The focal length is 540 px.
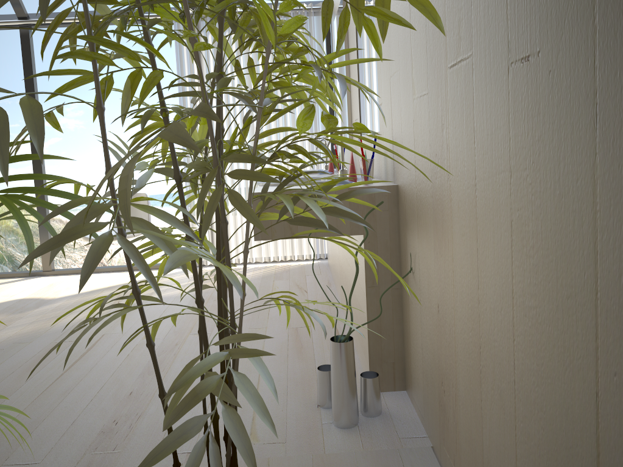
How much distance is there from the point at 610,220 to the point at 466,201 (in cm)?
54

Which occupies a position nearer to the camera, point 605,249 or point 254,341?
point 605,249

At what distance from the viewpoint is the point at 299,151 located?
82 centimetres

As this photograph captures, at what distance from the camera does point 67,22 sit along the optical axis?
14.0ft

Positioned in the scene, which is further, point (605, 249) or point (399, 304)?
point (399, 304)

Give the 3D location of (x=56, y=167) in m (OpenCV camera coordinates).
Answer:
(-6.43, -1.66, 13.55)

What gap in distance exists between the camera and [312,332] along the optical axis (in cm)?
278

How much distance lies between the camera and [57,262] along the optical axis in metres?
13.8

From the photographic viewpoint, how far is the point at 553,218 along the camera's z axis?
0.79 m

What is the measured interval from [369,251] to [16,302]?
141 inches

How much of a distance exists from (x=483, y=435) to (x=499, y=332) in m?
0.28

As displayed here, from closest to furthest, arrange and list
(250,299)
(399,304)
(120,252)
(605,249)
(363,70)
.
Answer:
(605,249)
(399,304)
(363,70)
(250,299)
(120,252)

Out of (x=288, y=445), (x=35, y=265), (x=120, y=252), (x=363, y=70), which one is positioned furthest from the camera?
(x=120, y=252)

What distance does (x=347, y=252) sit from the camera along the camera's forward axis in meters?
2.64

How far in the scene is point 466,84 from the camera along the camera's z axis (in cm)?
113

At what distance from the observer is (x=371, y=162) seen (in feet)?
6.71

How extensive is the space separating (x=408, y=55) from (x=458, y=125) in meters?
0.54

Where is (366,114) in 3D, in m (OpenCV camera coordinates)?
(0.28, -0.60, 2.67)

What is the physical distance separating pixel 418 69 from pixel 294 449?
1204 millimetres

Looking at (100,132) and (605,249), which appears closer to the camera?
(605,249)

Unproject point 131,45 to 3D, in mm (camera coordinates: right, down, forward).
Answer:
(-4706, -4926, 13854)

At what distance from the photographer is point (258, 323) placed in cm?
298

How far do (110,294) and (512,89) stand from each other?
2.42ft
